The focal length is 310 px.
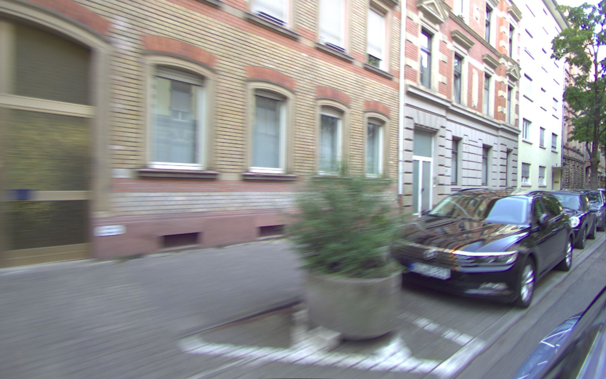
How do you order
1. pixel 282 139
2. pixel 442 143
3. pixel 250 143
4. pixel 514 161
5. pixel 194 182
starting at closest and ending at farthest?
pixel 194 182 → pixel 250 143 → pixel 282 139 → pixel 442 143 → pixel 514 161

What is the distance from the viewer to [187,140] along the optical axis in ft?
21.8

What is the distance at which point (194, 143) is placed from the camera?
6.69 m

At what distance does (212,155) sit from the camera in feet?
20.7

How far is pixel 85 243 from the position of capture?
16.8 ft

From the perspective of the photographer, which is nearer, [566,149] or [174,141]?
[174,141]

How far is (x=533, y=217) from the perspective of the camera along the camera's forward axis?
4.48 meters

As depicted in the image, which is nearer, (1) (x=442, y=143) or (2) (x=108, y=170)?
(2) (x=108, y=170)

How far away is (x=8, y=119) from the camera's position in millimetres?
4508

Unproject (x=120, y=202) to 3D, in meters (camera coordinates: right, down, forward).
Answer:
(-3.00, 0.27, 5.27)

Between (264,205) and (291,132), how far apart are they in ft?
6.10

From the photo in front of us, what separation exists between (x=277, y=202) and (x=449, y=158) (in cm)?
1181

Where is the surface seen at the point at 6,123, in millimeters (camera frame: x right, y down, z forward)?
(-4183, -859, 4475)

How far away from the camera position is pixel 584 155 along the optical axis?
34.8 metres

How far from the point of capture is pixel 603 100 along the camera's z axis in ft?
51.2

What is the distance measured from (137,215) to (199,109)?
2321mm

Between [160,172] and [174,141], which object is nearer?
[160,172]

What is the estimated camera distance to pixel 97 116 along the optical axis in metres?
5.05

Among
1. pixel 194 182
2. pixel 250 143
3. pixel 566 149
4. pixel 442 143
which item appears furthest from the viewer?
pixel 566 149

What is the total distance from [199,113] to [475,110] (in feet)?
43.7

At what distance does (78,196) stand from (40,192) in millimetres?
474

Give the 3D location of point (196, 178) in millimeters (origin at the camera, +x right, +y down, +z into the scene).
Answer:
(-1991, -131, 6110)

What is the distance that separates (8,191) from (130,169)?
1584 mm
